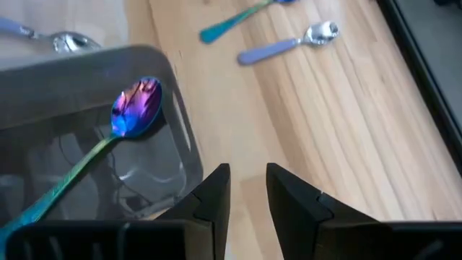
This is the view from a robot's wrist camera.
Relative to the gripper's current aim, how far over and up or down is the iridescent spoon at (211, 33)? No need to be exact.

1 inch left / 3 inches up.

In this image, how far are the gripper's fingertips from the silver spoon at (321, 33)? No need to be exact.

12 inches.

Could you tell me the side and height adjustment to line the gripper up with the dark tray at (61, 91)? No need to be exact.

7 inches left / 1 inch up.

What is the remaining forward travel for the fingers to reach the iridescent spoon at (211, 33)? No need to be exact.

10 inches.

